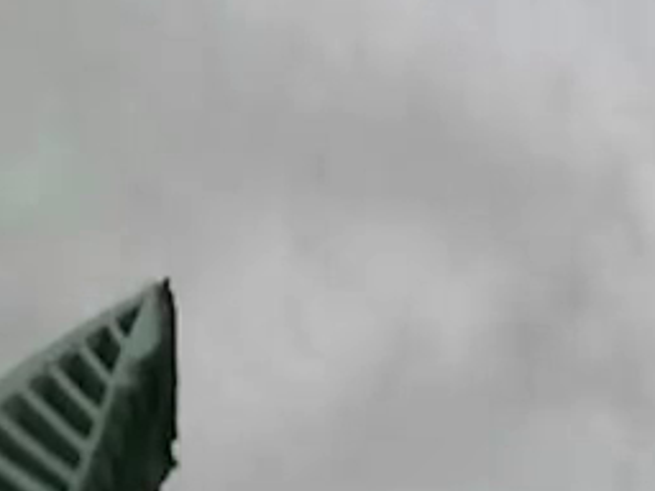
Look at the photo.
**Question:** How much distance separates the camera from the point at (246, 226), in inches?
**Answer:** 5.3

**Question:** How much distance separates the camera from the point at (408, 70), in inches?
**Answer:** 5.1

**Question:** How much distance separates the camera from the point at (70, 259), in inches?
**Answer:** 5.3

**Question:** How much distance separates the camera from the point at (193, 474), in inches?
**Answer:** 5.5

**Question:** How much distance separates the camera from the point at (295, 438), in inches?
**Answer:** 5.5

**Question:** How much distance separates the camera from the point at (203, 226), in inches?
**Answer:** 5.3

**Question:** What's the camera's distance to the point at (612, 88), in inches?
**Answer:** 5.1

